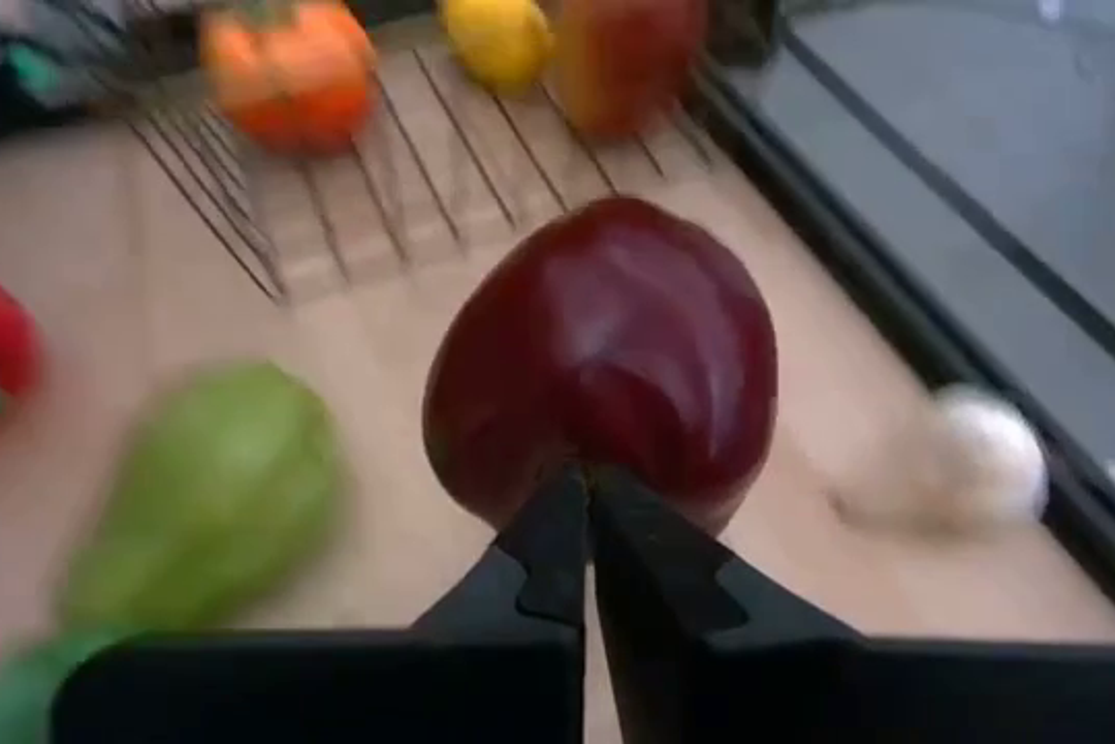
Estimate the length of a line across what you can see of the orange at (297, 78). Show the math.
True size ≈ 7.5 cm
Opposite edges: (209, 78), (372, 78)
Size in the image = 372 - 209 = 163 px
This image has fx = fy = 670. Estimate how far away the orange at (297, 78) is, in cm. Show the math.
Distance from the camera = focal length * true size / size in the image = 670 * 7.5 / 163 = 30.8 cm
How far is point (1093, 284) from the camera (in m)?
1.413
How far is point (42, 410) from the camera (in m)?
0.278
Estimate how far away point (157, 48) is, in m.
0.384
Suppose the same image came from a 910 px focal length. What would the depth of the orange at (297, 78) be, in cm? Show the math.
Distance from the camera = focal length * true size / size in the image = 910 * 7.5 / 163 = 41.9 cm
